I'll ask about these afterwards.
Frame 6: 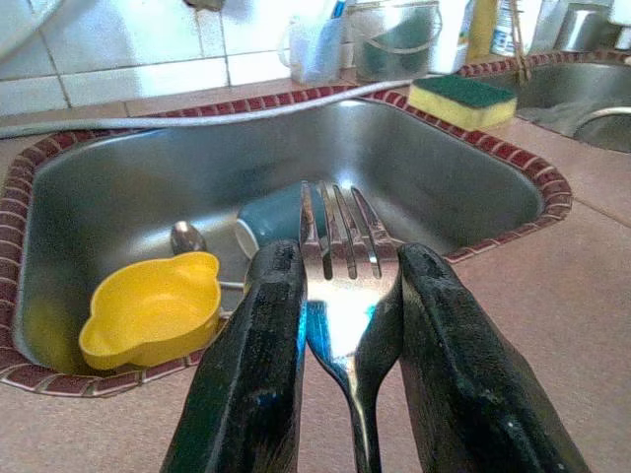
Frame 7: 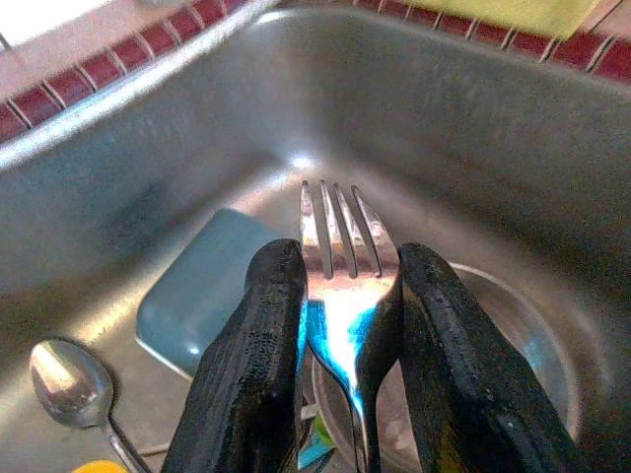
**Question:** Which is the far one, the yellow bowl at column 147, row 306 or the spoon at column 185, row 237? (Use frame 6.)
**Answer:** the spoon

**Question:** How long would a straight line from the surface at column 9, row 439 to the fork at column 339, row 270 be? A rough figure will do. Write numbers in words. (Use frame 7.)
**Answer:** twenty-seven centimetres

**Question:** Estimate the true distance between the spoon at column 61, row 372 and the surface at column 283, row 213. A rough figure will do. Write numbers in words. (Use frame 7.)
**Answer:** nineteen centimetres

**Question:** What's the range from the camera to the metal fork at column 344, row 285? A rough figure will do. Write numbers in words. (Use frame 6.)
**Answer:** ten centimetres

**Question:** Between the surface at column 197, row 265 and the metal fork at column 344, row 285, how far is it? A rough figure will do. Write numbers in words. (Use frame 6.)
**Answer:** thirty-two centimetres

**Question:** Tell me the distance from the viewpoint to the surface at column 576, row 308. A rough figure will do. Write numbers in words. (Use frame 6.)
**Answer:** twenty-one centimetres

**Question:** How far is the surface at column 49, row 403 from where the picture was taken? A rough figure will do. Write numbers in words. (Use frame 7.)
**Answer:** twenty-five centimetres

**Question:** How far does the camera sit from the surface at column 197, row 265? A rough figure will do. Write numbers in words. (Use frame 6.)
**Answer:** thirty-nine centimetres

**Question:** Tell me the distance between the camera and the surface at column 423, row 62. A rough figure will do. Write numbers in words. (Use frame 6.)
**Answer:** fifty centimetres

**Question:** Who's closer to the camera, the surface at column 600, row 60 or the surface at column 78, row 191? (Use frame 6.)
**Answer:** the surface at column 78, row 191

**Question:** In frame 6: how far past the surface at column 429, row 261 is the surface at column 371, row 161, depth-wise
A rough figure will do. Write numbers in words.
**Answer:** forty-four centimetres

